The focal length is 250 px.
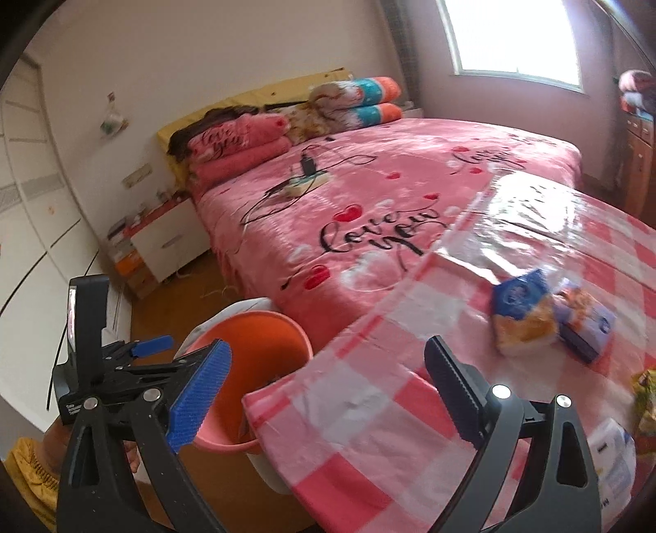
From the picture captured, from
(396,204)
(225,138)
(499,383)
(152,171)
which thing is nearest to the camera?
(499,383)

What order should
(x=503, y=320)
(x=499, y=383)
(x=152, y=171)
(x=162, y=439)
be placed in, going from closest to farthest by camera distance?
(x=162, y=439) → (x=499, y=383) → (x=503, y=320) → (x=152, y=171)

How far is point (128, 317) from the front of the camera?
1255mm

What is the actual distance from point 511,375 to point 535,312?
0.05m

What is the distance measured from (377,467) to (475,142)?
3.955 feet

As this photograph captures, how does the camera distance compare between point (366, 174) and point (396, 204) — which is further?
point (366, 174)

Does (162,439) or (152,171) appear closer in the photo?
(162,439)

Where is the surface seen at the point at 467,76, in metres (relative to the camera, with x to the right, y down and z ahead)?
(1.382, -1.961, 1.686)

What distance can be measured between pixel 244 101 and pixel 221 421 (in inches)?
81.91

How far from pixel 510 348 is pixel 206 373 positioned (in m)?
0.20

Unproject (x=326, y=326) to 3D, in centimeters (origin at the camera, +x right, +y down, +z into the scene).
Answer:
(-0.6, 8.3, 37.8)

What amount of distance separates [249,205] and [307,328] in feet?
1.99

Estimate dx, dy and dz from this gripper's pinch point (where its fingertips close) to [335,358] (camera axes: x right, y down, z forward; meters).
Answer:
(0.003, 0.037, 0.076)

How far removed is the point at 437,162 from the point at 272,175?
2.517ft

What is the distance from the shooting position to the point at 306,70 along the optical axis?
1.77m

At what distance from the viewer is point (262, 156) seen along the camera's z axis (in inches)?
54.70

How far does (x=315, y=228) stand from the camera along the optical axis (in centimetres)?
58.8

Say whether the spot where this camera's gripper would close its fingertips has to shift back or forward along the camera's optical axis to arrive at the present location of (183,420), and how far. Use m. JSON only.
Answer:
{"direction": "back", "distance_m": 0.066}

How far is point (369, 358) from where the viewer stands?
0.20m

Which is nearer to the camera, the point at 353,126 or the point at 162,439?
the point at 162,439

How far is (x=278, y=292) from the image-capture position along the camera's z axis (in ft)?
1.61

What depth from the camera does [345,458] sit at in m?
0.14

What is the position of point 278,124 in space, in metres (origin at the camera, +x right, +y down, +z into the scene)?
(-0.320, -0.900, 1.343)

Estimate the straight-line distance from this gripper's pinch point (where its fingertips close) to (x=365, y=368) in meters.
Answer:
0.08

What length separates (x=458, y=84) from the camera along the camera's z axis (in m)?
1.81

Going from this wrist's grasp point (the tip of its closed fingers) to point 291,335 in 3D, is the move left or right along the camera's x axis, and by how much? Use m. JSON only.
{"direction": "left", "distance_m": 0.057}

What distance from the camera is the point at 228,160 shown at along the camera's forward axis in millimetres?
1280
